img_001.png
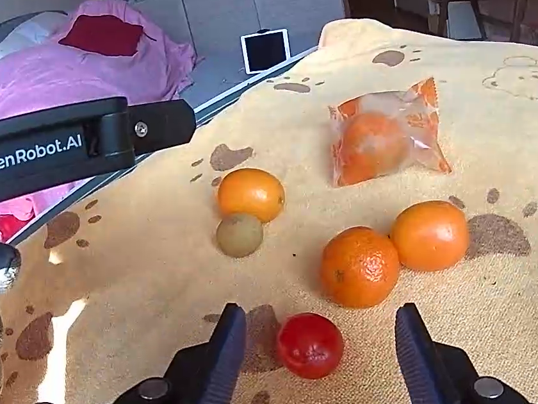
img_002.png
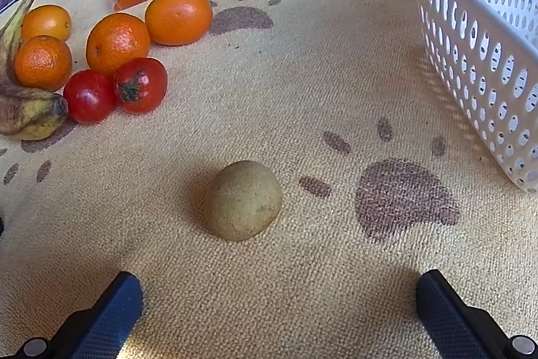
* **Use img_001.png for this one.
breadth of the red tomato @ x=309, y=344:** 3.1 centimetres
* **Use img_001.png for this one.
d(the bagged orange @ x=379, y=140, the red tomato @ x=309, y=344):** 15.1 centimetres
